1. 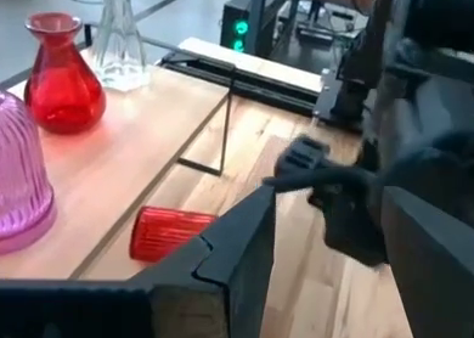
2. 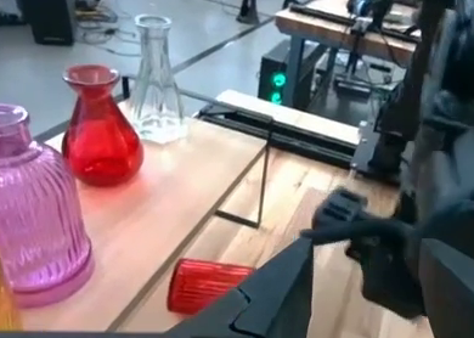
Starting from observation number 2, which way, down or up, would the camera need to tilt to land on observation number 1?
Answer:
down
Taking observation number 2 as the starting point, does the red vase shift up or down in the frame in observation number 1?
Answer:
up
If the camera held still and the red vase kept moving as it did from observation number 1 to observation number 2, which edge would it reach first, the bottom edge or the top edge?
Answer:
the bottom edge
